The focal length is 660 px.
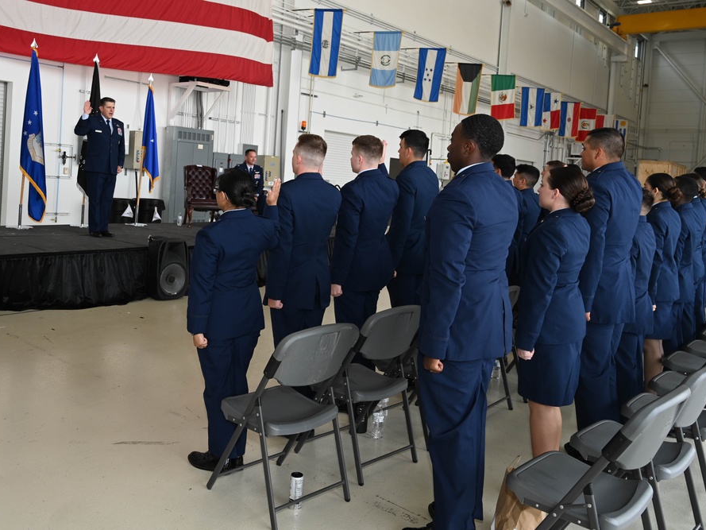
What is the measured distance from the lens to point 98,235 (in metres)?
7.38

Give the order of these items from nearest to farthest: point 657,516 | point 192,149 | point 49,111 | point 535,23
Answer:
1. point 657,516
2. point 49,111
3. point 192,149
4. point 535,23

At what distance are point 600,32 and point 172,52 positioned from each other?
15.8 metres

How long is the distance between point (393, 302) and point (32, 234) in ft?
15.5

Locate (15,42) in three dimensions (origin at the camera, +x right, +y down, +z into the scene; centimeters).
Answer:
(-402, -265, 774)

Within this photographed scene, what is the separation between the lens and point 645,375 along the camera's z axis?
4551mm

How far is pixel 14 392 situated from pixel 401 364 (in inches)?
90.1

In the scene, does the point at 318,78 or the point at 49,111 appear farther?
the point at 318,78

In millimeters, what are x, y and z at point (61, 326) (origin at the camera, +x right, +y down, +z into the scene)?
(-2420, 508, 5402)

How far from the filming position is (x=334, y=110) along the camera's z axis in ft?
41.6

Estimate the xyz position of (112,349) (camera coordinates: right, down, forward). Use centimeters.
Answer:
(-180, 63, 487)

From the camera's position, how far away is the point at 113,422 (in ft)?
11.5

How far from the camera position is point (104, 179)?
23.6 ft

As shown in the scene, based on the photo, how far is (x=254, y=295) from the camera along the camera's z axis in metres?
3.02

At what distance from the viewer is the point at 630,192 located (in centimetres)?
339

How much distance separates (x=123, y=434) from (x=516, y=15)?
16.3 metres

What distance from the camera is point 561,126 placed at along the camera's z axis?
17.9 m

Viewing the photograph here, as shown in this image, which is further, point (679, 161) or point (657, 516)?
point (679, 161)

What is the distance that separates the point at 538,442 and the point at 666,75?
78.8 ft

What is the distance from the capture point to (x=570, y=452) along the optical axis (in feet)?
11.4

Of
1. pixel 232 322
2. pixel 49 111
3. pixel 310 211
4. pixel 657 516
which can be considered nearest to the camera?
pixel 657 516

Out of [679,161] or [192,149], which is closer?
[192,149]

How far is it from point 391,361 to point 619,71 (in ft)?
72.6
